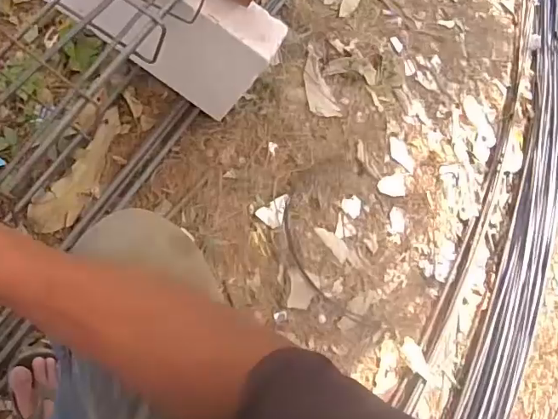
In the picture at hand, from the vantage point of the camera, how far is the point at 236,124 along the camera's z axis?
967 mm

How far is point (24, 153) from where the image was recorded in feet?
2.305

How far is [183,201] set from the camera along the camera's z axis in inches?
34.13

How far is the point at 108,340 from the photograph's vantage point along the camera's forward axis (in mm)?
323

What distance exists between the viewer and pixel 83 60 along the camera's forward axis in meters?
0.831

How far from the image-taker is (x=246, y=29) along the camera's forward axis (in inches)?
30.73

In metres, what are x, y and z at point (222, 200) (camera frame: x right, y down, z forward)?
(-0.099, -0.016, 0.908)

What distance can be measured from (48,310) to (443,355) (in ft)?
3.221

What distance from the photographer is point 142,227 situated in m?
0.405

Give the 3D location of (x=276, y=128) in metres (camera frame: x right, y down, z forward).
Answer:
(-0.003, -0.155, 1.014)

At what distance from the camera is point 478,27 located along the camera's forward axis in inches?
61.18

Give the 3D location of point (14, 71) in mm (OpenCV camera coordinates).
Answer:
(-423, -226, 753)

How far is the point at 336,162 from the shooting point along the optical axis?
107.3cm
